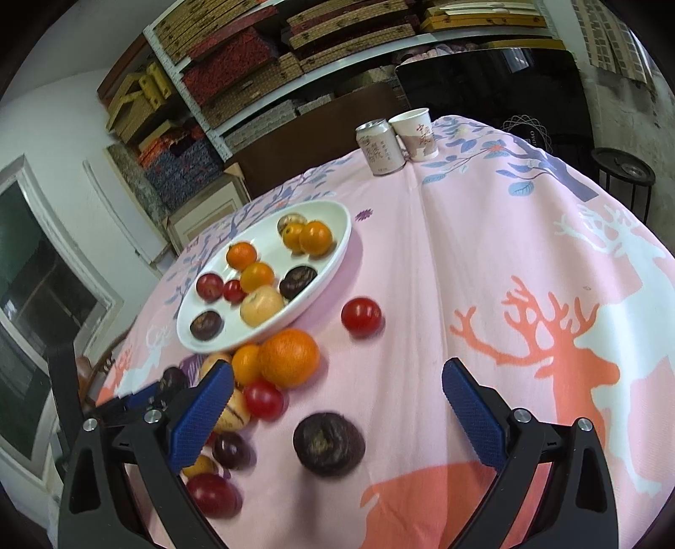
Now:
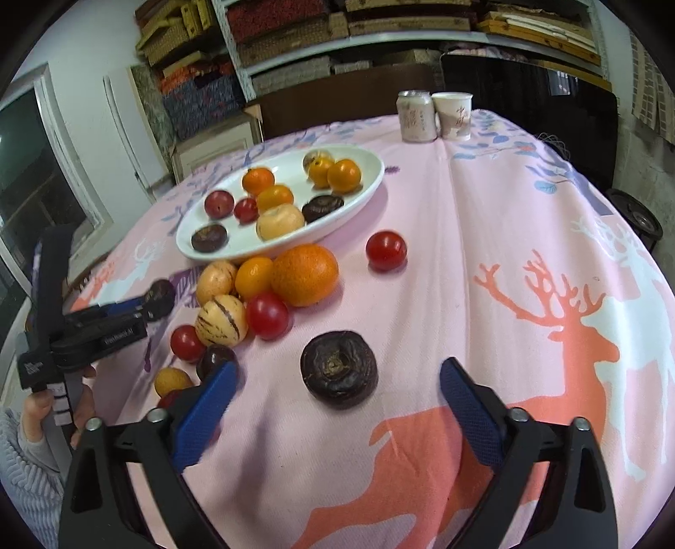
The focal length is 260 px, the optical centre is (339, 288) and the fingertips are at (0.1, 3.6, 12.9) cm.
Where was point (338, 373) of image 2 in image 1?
[324, 452]
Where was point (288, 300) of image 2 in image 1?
[278, 384]
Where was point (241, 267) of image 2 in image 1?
[234, 356]
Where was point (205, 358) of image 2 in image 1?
[216, 445]
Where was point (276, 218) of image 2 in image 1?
[255, 304]
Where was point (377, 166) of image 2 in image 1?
[344, 219]
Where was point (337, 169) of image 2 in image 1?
[307, 234]
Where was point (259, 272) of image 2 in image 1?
[249, 361]
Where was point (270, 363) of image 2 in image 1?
[274, 440]
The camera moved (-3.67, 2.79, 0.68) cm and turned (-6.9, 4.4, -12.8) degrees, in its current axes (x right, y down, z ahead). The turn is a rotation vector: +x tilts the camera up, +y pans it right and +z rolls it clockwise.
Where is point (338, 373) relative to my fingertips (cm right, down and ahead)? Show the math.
In image 1: (324, 452)
Lens distortion: too large to triangulate
Estimated depth ≈ 12.7 cm
Right of the camera ≈ -0.1 cm
Down from the camera ≈ 4.3 cm
From the fingertips = (right, down, depth) − fingertips = (-0.1, 4.3, 12.7) − (0.1, 3.6, 12.9) = (-0.2, 0.7, -0.2) cm
Between the fingers? yes
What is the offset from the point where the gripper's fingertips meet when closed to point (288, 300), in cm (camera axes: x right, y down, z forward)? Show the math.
In image 1: (278, 384)
Lens distortion: too large to triangulate
Estimated depth ≈ 16.9 cm
Right of the camera = (x − centre x) × depth / focal length = (288 − 339) × 16.9 / 260 = -3.3 cm
Down from the camera = (y − centre y) × depth / focal length = (300 − 288) × 16.9 / 260 = 0.8 cm
From the fingertips = (right, down, depth) − fingertips = (-3.3, 0.8, 16.9) − (0.1, 3.6, 12.9) = (-3.4, -2.8, 4.0) cm
Between the fingers? no
